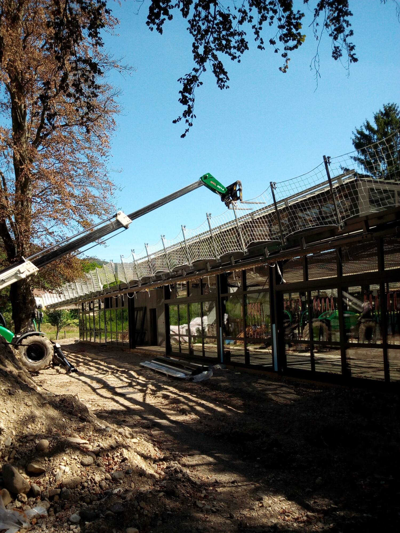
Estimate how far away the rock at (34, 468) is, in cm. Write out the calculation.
Opposite edges: (26, 469), (45, 469)
Real span ~ 18.7 cm
Span in pixels = 45 - 26 = 19 px
Focal length ~ 440 px
Depth = focal length * real span / span in pixels = 440 * 18.7 / 19 = 433.1 cm
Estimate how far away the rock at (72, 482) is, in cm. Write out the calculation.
Opposite edges: (61, 485), (81, 480)
Real span ~ 19.6 cm
Span in pixels = sqrt((81 - 61)**2 + (485 - 480)**2) = 21 px
Depth = focal length * real span / span in pixels = 440 * 19.6 / 21 = 410.7 cm
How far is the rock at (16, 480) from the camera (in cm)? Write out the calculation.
Opposite edges: (2, 466), (26, 493)
Real span ~ 32.3 cm
Span in pixels = sqrt((26 - 2)**2 + (493 - 466)**2) = 36 px
Depth = focal length * real span / span in pixels = 440 * 32.3 / 36 = 394.8 cm
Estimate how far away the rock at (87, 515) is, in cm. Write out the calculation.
Opposite edges: (79, 514), (97, 517)
Real span ~ 15.2 cm
Span in pixels = sqrt((97 - 79)**2 + (517 - 514)**2) = 18 px
Depth = focal length * real span / span in pixels = 440 * 15.2 / 18 = 371.6 cm
